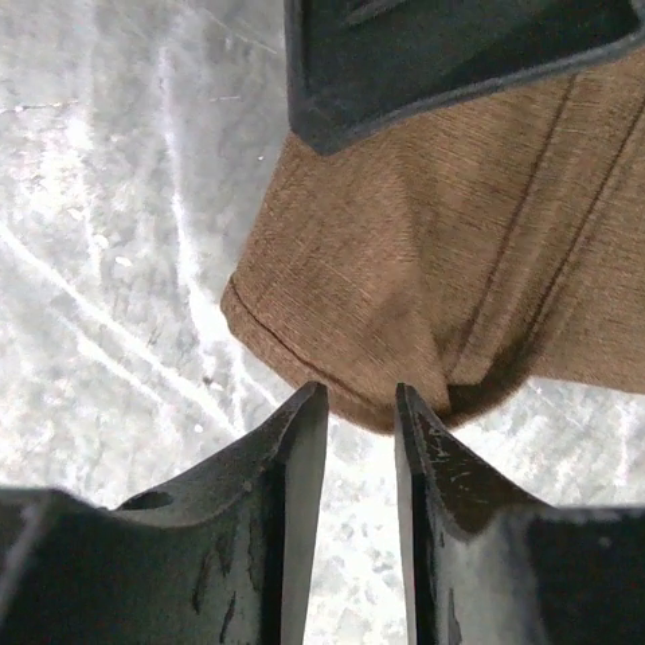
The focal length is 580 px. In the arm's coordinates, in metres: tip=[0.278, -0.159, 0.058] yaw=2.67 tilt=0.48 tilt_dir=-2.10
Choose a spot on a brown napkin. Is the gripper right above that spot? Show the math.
Brown napkin: at (556, 234)
Spot straight below the gripper: (360, 352)
Gap right in the image ~ 0.059 m
Gap up in the image ~ 0.031 m
Image right, in the arm's axes = (cos(yaw), sin(yaw)) = (cos(2.67), sin(2.67)) = (-0.891, 0.454)
Image up, in the arm's axes = (-sin(yaw), cos(yaw)) = (-0.454, -0.891)
Move = gap right * image right + gap up * image up = 0.059 * (-0.891, 0.454) + 0.031 * (-0.454, -0.891) = (-0.067, -0.001) m
Goal = tip + move = (0.278, -0.159) + (-0.067, -0.001) = (0.211, -0.160) m
Length of the move = sqrt((-0.067)**2 + (-0.001)**2) = 0.067 m
Lined up (within 0.02 m)? 0.067 >= 0.02, so no
